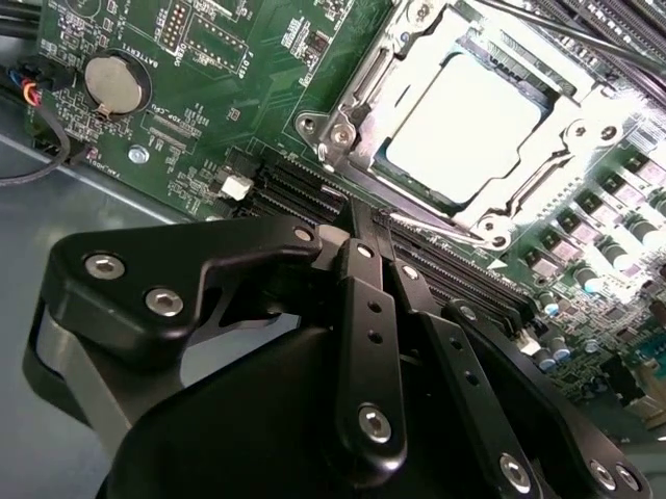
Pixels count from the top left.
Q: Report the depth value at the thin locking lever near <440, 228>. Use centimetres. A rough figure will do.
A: Roughly 17 cm from the viewpoint.
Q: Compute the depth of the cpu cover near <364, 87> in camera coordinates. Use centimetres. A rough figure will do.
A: Roughly 14 cm from the viewpoint.
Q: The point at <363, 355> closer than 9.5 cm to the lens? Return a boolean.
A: true
